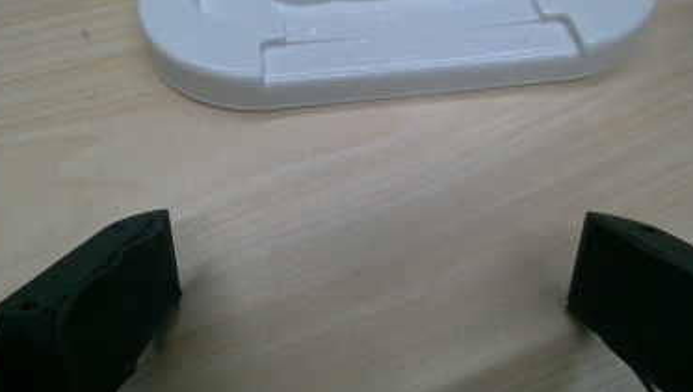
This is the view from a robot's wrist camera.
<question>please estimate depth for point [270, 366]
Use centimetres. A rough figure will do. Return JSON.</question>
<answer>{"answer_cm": 9}</answer>
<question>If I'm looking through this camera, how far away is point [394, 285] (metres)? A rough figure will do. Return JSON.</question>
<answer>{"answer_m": 0.10}</answer>
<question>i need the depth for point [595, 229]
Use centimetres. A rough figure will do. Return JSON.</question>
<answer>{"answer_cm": 7}</answer>
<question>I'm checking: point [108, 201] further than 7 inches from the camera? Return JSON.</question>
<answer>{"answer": false}</answer>
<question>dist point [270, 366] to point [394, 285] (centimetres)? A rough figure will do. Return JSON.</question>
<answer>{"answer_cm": 3}</answer>
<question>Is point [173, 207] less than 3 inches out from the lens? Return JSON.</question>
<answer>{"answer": false}</answer>
